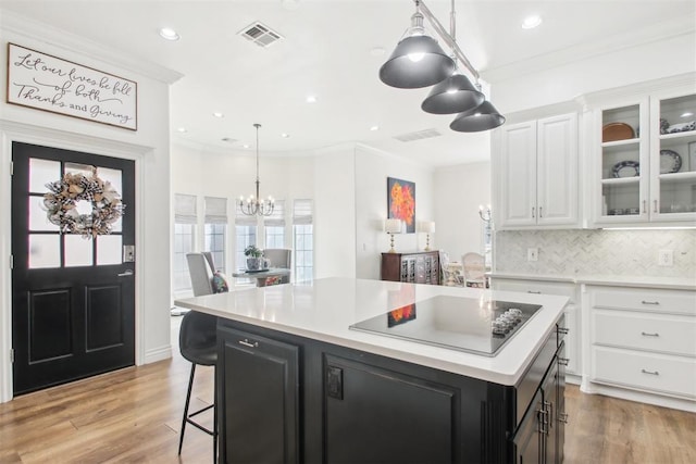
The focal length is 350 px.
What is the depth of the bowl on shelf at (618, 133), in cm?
303.7
